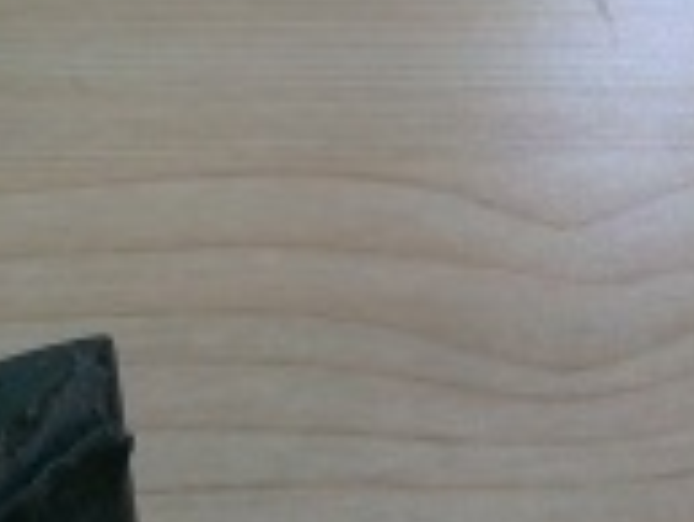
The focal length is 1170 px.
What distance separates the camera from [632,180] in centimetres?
16.6

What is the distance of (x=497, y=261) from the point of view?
0.512 ft

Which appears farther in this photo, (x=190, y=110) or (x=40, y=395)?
(x=190, y=110)

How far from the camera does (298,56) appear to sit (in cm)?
18.8

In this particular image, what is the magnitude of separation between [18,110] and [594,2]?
3.61 inches

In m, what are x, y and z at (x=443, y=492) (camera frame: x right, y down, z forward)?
(0.011, 0.026, 0.131)

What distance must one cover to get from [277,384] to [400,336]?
0.054 ft

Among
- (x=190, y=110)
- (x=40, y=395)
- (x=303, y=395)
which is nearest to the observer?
(x=40, y=395)

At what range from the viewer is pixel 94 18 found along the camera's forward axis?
0.643 ft

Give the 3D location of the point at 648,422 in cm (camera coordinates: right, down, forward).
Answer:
(3.6, 1.9, 13.6)

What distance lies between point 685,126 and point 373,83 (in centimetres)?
4.8

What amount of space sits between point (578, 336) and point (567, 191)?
27mm

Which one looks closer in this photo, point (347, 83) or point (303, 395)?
point (303, 395)

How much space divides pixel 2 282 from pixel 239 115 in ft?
0.138

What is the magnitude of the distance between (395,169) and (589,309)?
3.7 centimetres

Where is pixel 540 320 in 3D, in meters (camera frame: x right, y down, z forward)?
(0.025, 0.008, 0.149)

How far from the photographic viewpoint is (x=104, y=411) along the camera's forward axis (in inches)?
3.49

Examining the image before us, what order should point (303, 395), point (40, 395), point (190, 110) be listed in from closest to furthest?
point (40, 395) < point (303, 395) < point (190, 110)

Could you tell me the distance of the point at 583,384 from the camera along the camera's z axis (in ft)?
0.462

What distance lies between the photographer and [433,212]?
163mm

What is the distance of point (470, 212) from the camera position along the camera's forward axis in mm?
163

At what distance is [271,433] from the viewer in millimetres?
139
